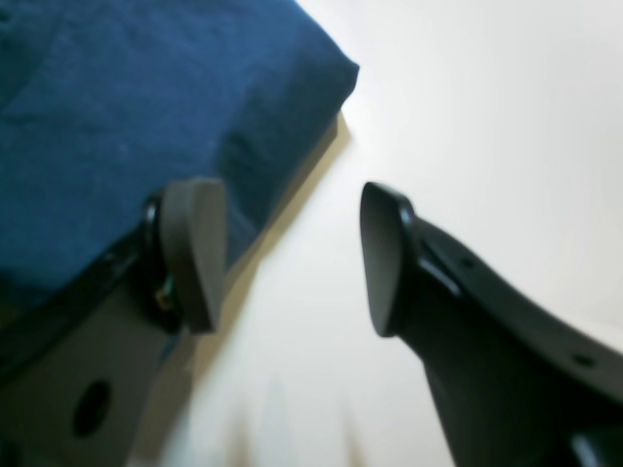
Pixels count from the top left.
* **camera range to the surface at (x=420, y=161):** 0.230m
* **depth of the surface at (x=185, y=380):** 0.184m
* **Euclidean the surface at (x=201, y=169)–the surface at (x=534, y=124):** 0.214m
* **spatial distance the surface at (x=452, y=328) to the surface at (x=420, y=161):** 0.174m
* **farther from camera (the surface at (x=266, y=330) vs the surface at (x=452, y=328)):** The surface at (x=266, y=330)
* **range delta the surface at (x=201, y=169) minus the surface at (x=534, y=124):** -0.059m
